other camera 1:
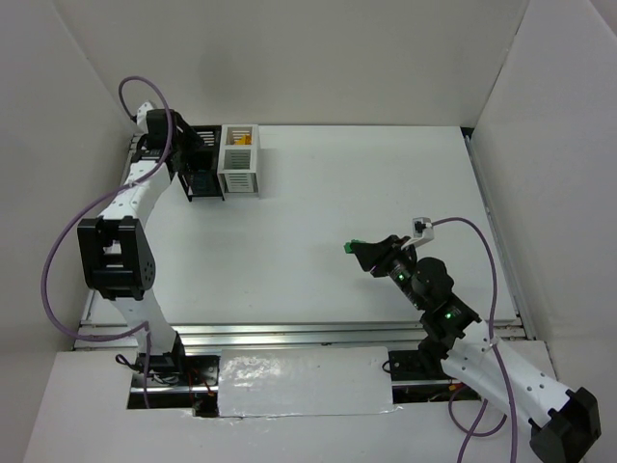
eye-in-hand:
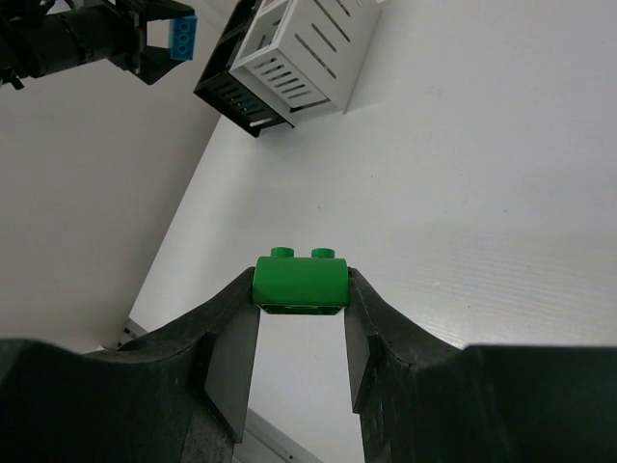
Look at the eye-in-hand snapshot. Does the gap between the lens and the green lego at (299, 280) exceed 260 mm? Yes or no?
no
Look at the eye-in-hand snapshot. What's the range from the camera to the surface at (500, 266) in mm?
It's about 284 mm away.
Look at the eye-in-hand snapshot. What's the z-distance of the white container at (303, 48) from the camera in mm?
Approximately 459 mm.
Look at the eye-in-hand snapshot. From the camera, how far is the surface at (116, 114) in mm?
Roughly 743 mm.
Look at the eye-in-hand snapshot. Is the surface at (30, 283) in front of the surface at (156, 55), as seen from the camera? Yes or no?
no
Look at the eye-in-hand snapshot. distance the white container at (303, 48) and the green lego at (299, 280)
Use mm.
Just about 409 mm.
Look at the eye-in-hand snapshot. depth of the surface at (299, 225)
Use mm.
476 mm from the camera.
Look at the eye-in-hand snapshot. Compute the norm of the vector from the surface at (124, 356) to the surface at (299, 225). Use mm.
Around 417 mm.
